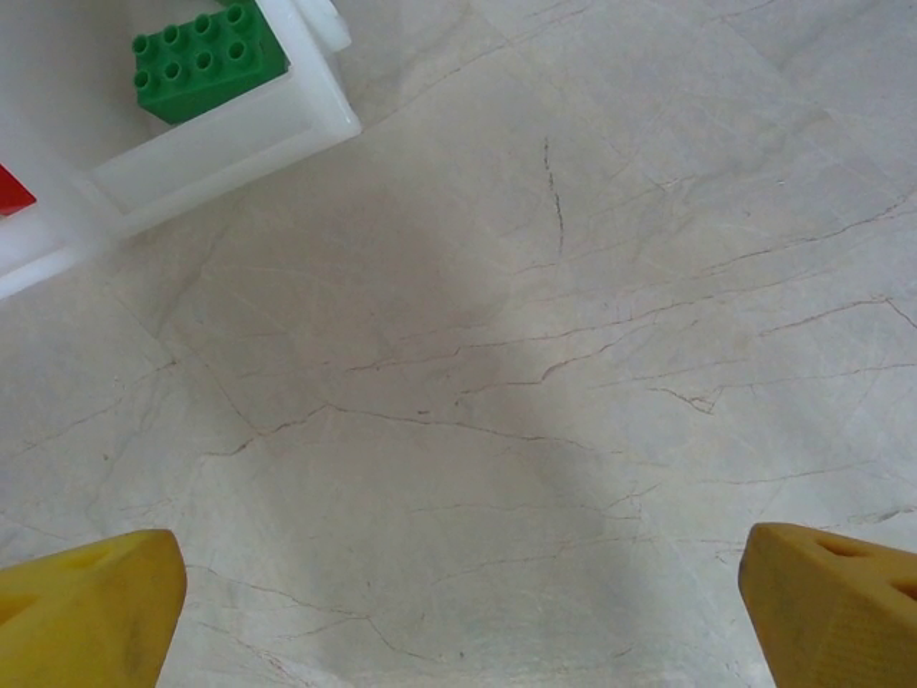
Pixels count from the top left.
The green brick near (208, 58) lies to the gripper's left.
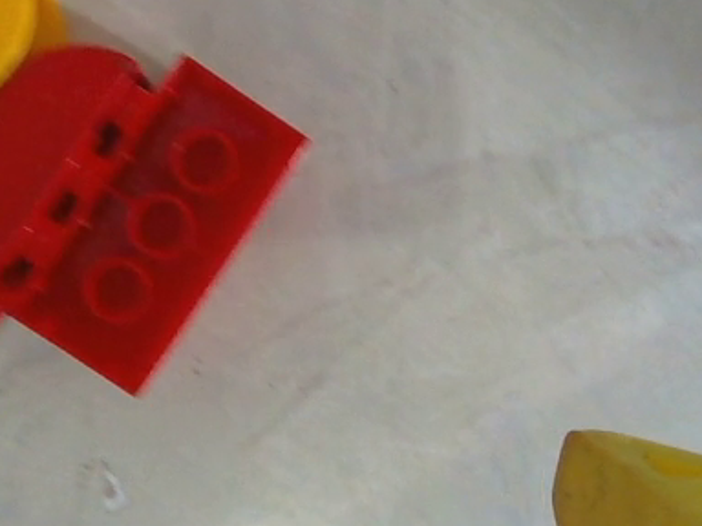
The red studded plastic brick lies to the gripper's left.
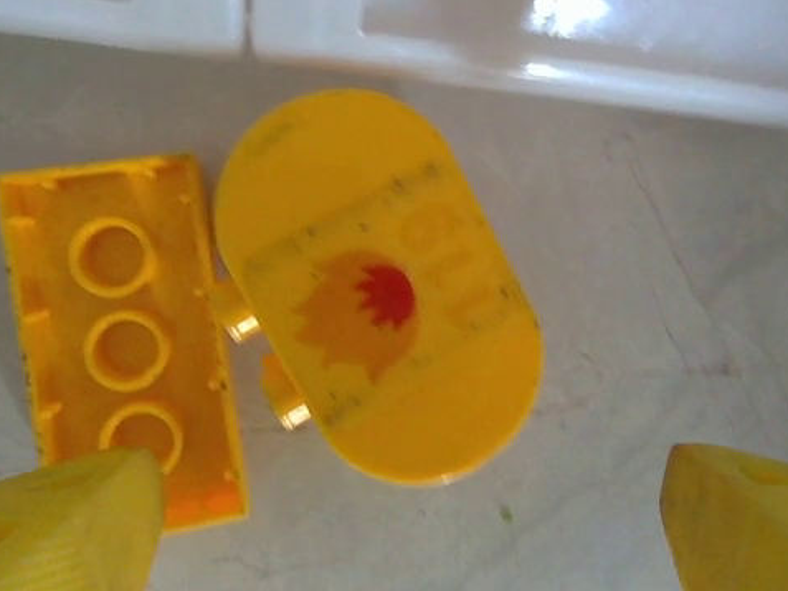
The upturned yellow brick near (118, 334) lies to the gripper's left.
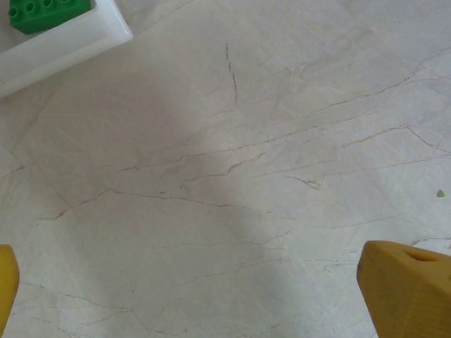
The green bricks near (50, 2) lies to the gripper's left.
